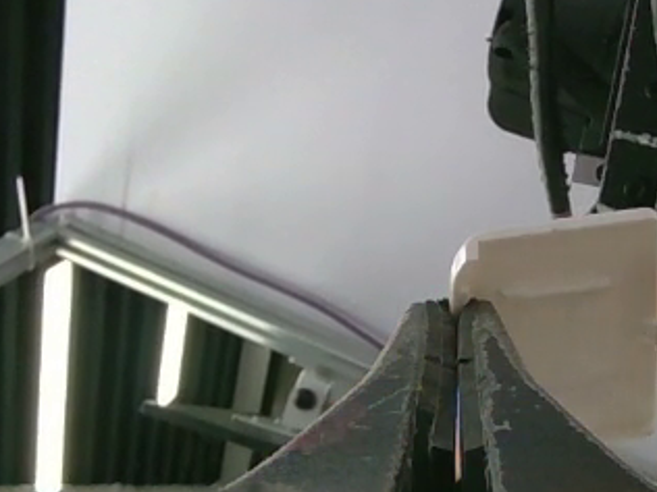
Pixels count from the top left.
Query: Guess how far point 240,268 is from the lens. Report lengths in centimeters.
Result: I'd estimate 96.2cm.
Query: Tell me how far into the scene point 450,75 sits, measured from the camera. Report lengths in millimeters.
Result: Estimated at 759mm.
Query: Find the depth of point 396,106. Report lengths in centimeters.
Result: Around 79.6cm.
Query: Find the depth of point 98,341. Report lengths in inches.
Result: I'd estimate 134.4in.
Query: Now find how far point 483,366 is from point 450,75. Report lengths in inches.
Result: Just about 26.6in.
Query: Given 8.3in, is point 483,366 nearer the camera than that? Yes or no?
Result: Yes
